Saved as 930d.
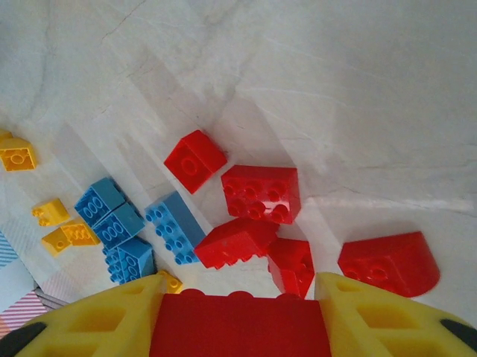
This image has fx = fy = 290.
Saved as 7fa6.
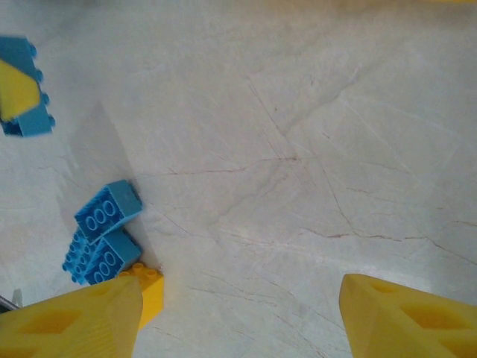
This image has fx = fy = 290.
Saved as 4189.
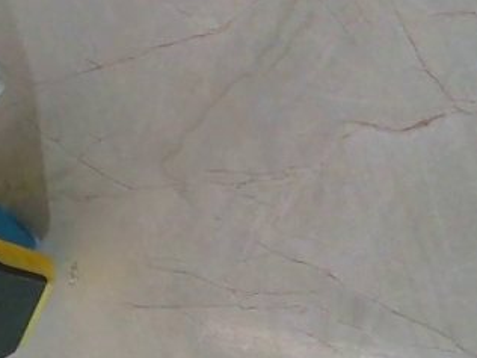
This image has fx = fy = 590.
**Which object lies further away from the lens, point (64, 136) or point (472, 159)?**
point (64, 136)

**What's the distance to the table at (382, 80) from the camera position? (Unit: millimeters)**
around 187 mm

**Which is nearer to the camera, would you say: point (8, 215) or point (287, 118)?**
point (287, 118)

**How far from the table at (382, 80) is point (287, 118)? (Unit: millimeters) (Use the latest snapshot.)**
around 33 mm

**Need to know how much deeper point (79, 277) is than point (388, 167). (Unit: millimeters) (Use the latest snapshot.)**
around 68 mm

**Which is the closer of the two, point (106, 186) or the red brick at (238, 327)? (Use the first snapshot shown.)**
the red brick at (238, 327)

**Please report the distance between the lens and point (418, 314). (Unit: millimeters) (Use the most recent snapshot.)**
around 189 mm

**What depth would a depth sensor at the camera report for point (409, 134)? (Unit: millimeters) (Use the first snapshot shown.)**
around 147 mm

